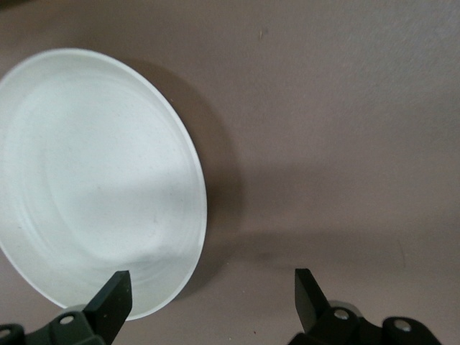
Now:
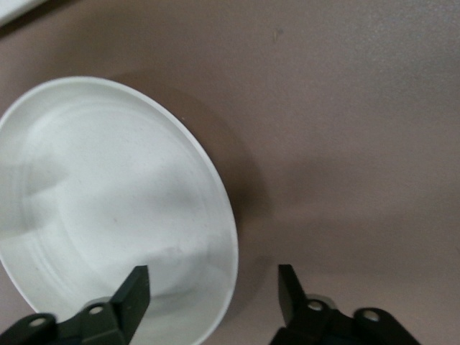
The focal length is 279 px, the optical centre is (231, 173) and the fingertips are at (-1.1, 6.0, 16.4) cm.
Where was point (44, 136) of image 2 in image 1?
[40, 102]
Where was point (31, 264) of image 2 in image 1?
[15, 222]
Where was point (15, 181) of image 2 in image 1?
[8, 142]
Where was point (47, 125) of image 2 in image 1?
[44, 92]
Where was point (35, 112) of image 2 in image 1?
[34, 78]
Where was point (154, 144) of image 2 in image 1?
[142, 120]
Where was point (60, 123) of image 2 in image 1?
[57, 91]
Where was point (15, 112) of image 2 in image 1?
[15, 76]
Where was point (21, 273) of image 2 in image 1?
[4, 229]
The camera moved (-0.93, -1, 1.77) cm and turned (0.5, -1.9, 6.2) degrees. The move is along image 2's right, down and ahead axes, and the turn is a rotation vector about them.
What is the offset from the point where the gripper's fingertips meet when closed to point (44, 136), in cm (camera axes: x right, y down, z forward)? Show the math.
Match in image 1: (40, 102)
Lens distortion: small
Corrected for the turn = (40, 102) rotated by (-0.5, 1.9, -6.2) degrees = (47, 126)
Shift in y = 126 − 136 = -10 px
Pixels from centre = 126 − 173 = -47 px
Depth = (focal length × move down − pixels from centre × move ahead) ÷ shift = (279 × (-1) − (-47) × 1.77) ÷ (-10) = (-279 − (-83.19)) ÷ (-10) = -195.81 ÷ (-10) = 19.6 cm
Right of the camera ≈ -13.3 cm
Down from the camera ≈ -2.6 cm
From the fingertips = (right, down, depth) − fingertips = (-13.3, -2.6, 19.6) − (-1.1, 6.0, 16.4) = (-12.2, -8.6, 3.2) cm
Between the fingers? no
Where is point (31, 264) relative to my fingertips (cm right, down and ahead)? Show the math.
Match in image 1: (15, 222)
Lens distortion: small
Corrected for the turn = (15, 222) rotated by (-0.5, 1.9, -6.2) degrees = (35, 245)
Shift in y = 245 − 264 = -19 px
Pixels from centre = 245 − 173 = 72 px
Depth = (focal length × move down − pixels from centre × move ahead) ÷ shift = (279 × (-1) − 72 × 1.77) ÷ (-19) = (-279 − 127.44) ÷ (-19) = -406.44 ÷ (-19) = 21.4 cm
Right of the camera ≈ -15.5 cm
Down from the camera ≈ 7.0 cm
From the fingertips = (right, down, depth) − fingertips = (-15.5, 7.0, 21.4) − (-1.1, 6.0, 16.4) = (-14.4, 1.0, 5.0) cm
Between the fingers? no
